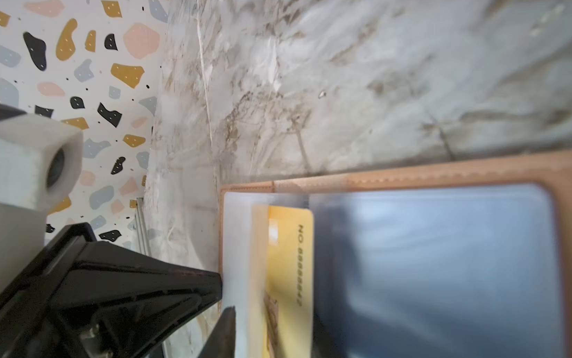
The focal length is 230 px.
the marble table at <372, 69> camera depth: 88mm
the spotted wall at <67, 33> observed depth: 371mm
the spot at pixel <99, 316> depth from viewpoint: 102mm
